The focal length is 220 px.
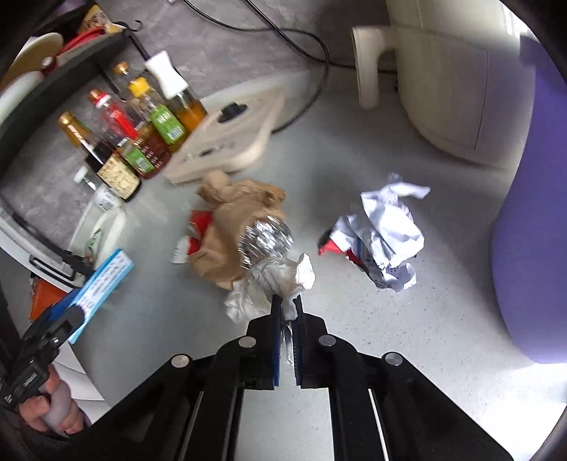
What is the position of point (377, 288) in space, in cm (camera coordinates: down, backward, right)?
(3.3, -14.0, 6.6)

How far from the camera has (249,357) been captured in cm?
7.1

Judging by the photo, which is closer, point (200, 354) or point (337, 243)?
point (337, 243)

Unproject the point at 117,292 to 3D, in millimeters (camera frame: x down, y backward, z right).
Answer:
(74, -242, -241)

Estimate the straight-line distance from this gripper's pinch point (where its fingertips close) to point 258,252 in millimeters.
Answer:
37

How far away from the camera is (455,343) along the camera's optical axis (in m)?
0.100

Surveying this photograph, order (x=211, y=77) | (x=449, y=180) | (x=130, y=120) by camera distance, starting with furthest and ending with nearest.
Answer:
1. (x=211, y=77)
2. (x=130, y=120)
3. (x=449, y=180)

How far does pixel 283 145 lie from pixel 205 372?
0.846 feet

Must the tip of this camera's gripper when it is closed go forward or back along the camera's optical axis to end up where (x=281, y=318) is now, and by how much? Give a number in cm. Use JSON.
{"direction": "back", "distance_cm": 2.6}

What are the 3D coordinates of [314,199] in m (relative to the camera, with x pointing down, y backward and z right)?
(-0.039, -0.197, 0.029)

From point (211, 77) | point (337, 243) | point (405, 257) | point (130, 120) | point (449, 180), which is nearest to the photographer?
point (405, 257)

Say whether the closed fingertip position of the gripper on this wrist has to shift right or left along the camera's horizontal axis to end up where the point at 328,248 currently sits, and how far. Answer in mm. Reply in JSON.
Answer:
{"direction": "right", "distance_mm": 28}

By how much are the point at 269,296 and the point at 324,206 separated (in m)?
0.101

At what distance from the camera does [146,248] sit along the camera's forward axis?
0.849ft

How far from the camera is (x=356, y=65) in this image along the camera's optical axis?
179 millimetres

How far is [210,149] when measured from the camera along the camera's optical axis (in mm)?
272

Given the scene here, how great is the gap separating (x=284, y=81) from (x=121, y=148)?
0.337 m

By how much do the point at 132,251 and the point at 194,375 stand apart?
287 millimetres

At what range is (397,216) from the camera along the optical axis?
104 mm

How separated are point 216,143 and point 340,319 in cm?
27.1

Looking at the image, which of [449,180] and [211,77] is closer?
[449,180]

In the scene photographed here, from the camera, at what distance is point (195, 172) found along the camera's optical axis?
0.854ft

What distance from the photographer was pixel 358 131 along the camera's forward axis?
8.97 inches

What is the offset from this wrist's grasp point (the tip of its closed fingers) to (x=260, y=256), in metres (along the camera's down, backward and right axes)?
(-0.027, -0.013, -0.016)

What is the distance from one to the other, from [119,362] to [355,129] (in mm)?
416

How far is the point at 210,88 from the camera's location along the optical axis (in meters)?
0.359

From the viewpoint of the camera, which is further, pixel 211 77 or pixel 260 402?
pixel 211 77
